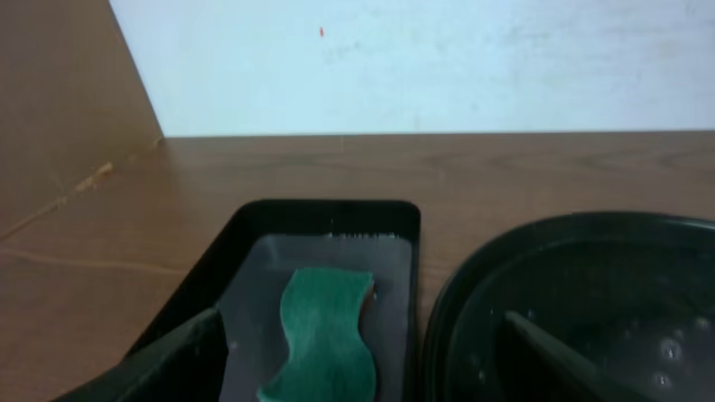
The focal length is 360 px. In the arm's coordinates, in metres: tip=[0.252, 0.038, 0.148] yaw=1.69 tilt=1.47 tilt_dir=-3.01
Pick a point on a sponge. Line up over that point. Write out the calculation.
Sponge: at (326, 374)
Going straight down, the gripper lands: below the image
Error right in the image ≈ -0.031 m
Error up in the image ≈ 0.069 m
Image right, in the arm's axes = (cos(yaw), sin(yaw)) = (cos(1.69), sin(1.69)) = (-0.119, 0.993)
Image up, in the arm's axes = (-sin(yaw), cos(yaw)) = (-0.993, -0.119)
Move = error right · image right + error up · image up = -0.031 · (-0.119, 0.993) + 0.069 · (-0.993, -0.119) = (-0.065, -0.039) m
Goal = tip + move = (0.252, 0.038) + (-0.065, -0.039) = (0.187, -0.001) m
Length of the move = √((-0.065)² + (-0.039)²) = 0.076 m
Lined up before moving (within 0.02 m)? 0.076 ≥ 0.02, so no
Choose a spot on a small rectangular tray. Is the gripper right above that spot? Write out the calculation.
Small rectangular tray: at (284, 235)
Going straight down, the gripper lands: below the image
Error right in the image ≈ -0.097 m
Error up in the image ≈ 0.256 m
Image right, in the arm's axes = (cos(yaw), sin(yaw)) = (cos(1.69), sin(1.69)) = (-0.119, 0.993)
Image up, in the arm's axes = (-sin(yaw), cos(yaw)) = (-0.993, -0.119)
Move = error right · image right + error up · image up = -0.097 · (-0.119, 0.993) + 0.256 · (-0.993, -0.119) = (-0.243, -0.127) m
Goal = tip + move = (0.252, 0.038) + (-0.243, -0.127) = (0.009, -0.089) m
Length of the move = √((-0.243)² + (-0.127)²) = 0.274 m
Lined up (within 0.02 m)? 0.274 ≥ 0.02, so no
